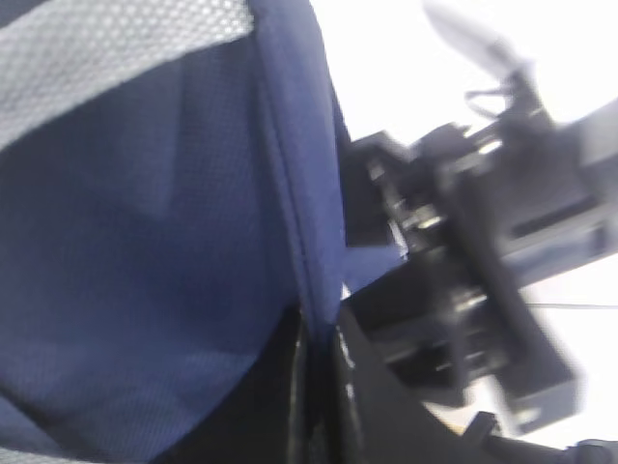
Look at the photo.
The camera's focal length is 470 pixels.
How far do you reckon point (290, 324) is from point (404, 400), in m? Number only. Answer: 0.034
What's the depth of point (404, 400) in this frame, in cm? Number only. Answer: 7.7
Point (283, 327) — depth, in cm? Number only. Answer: 10.3
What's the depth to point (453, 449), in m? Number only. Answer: 0.063
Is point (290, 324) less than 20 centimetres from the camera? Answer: Yes
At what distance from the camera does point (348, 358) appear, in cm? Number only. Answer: 9.0
